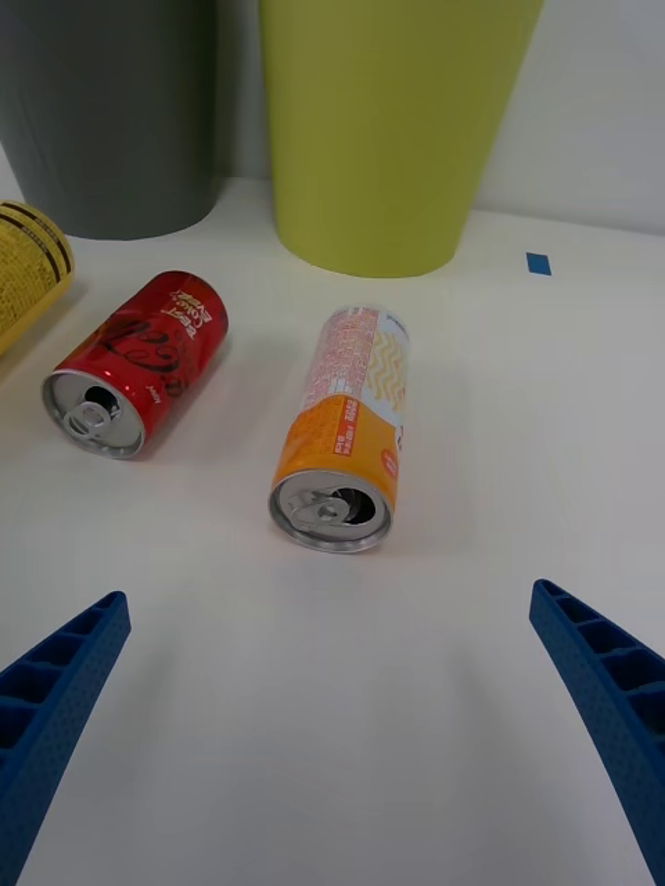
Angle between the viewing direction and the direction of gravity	45 deg
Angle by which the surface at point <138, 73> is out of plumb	9 deg
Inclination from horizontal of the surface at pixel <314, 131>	85 deg
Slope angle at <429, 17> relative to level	82 deg
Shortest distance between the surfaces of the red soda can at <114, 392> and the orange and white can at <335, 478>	2.3 inches
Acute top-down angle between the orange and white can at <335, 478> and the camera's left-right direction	82 deg
